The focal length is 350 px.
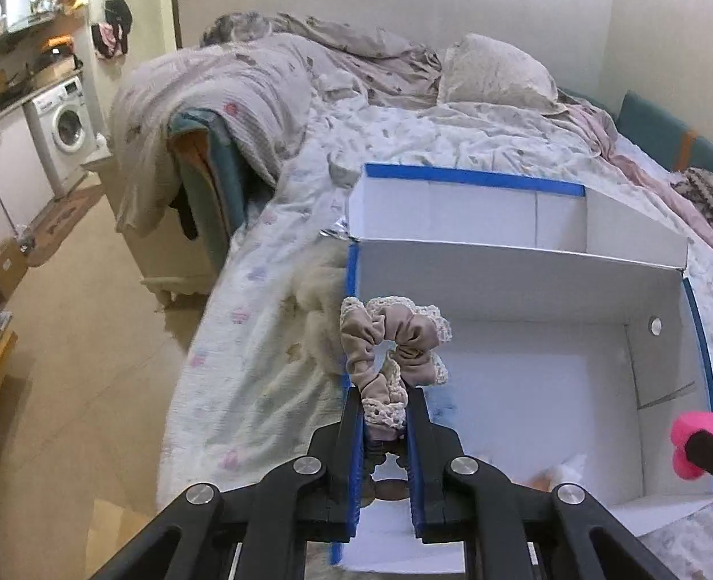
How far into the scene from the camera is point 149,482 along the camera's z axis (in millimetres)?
710

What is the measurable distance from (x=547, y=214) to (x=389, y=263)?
320mm

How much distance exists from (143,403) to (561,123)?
1548mm

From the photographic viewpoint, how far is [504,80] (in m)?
0.941

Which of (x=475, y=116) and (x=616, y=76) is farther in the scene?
(x=616, y=76)

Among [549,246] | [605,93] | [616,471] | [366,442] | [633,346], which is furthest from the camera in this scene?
[605,93]

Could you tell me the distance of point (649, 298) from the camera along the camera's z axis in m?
0.284

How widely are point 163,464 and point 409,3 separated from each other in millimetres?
1742

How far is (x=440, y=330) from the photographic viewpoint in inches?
5.07

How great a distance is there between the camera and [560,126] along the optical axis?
0.902 m

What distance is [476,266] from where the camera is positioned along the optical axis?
276 millimetres

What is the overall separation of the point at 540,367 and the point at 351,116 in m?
0.846

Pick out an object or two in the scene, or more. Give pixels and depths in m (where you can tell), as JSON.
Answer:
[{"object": "beige scrunchie", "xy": [393, 345], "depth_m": 0.131}, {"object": "bed", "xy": [285, 316], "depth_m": 0.414}, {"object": "washing machine", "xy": [67, 124]}, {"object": "crumpled duvet", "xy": [251, 82], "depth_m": 0.506}, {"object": "pillow", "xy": [494, 70], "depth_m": 0.946}, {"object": "white cardboard box", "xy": [502, 282], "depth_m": 0.291}]

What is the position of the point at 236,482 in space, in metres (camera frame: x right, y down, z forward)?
(-0.116, 0.178, 0.282)

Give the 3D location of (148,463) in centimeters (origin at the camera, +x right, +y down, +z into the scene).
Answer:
(-57.5, 45.4, 74.5)

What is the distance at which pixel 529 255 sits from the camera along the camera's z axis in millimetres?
256

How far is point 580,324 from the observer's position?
346mm

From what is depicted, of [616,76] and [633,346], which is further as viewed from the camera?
[616,76]
